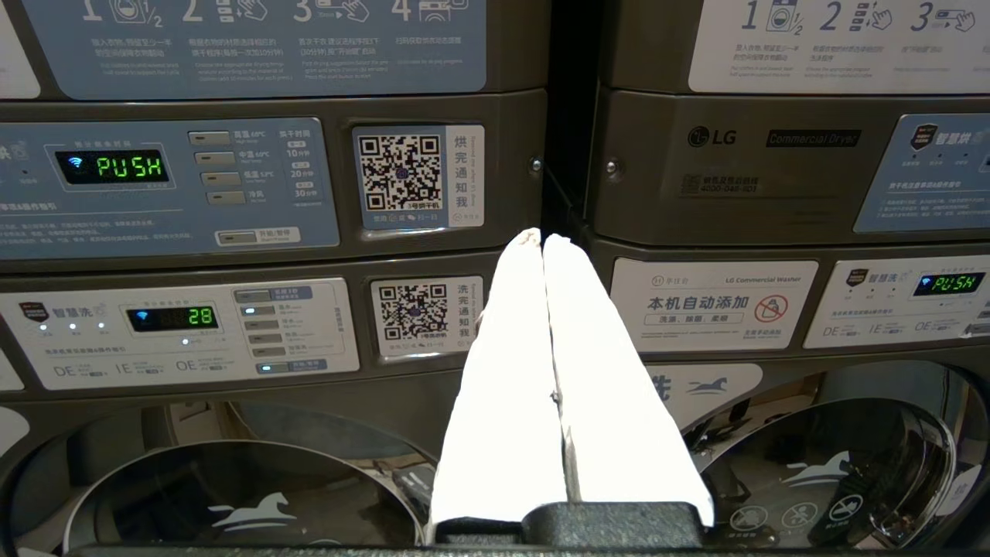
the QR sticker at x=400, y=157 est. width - 64 mm
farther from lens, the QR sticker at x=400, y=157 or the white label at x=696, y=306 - the white label
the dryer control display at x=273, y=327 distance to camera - 454 mm
